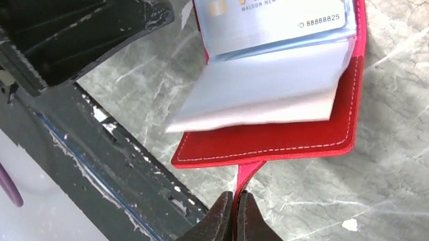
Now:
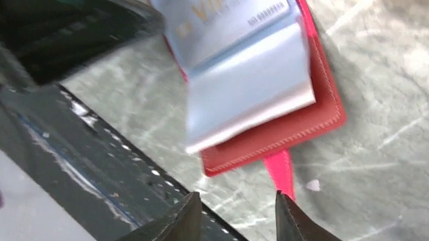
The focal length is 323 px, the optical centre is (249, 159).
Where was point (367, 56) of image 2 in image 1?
[428, 91]
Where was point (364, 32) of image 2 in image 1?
[428, 63]
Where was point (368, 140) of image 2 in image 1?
[419, 185]
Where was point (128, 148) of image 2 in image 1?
[149, 161]
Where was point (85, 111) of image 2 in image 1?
[105, 116]
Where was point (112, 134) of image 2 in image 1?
[133, 144]
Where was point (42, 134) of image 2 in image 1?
[63, 137]
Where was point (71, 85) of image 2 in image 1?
[90, 88]
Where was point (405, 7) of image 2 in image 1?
out of view
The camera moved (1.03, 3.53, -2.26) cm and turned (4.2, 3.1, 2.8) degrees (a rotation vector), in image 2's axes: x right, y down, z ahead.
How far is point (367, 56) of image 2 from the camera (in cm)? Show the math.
Same point in image 1: (428, 91)
Lens distortion: small
Without the rotation = (428, 91) rotated by (-4.2, -3.1, -2.8) degrees = (401, 109)
Parallax in y = 109 - 56 = 53 px
Pixels from centre = 109 - 159 = -50 px
Depth = (focal length * move down - pixels from centre * move ahead) / parallax = (323 * 3.53 - (-50) * (-2.26)) / 53 = (1140.19 - 113) / 53 = 1027.19 / 53 = 19.4 cm
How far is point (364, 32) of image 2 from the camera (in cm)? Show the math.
Same point in image 1: (428, 63)
Lens distortion: small
Without the rotation = (428, 63) rotated by (-4.2, -3.1, -2.8) degrees = (399, 83)
Parallax in y = 83 - 32 = 51 px
Pixels from centre = 83 - 159 = -76 px
Depth = (focal length * move down - pixels from centre * move ahead) / parallax = (323 * 3.53 - (-76) * (-2.26)) / 51 = (1140.19 - 171.76) / 51 = 968.43 / 51 = 19.0 cm
